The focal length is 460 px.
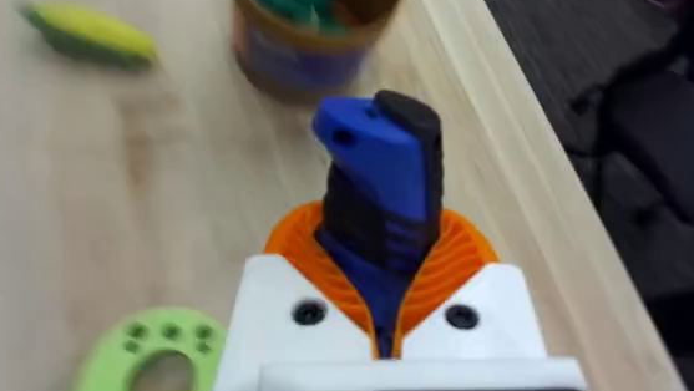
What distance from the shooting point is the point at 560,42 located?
6.587ft

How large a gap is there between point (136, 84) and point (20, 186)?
121 mm

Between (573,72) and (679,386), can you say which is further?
(573,72)

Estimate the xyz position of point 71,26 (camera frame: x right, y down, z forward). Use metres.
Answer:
(-0.221, -0.136, 0.376)

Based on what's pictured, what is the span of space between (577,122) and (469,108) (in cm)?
156.9

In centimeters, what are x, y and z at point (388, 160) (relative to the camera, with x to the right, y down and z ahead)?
(1.4, -1.2, 15.0)

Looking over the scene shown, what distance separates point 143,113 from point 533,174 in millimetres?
388

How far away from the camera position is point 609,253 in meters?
0.474

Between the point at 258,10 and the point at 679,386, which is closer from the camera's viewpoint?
the point at 258,10

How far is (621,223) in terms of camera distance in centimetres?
167.2

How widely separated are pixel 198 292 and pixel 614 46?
2.390 meters

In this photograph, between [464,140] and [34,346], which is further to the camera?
[464,140]

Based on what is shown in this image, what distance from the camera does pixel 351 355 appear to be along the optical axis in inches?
4.62

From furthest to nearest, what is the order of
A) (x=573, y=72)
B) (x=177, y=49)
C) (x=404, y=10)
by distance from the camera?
(x=573, y=72)
(x=404, y=10)
(x=177, y=49)

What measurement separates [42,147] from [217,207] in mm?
135

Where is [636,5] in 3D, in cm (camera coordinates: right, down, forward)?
(152.4, -100.4, 230.9)

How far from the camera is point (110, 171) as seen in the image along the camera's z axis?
1.189 ft

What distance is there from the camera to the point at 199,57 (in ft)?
1.413

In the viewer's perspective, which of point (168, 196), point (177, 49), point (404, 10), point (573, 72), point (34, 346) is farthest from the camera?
point (573, 72)

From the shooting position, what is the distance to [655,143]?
1.179 metres

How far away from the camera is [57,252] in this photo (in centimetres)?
32.8

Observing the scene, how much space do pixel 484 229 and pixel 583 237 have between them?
0.404ft

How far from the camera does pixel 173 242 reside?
1.158ft
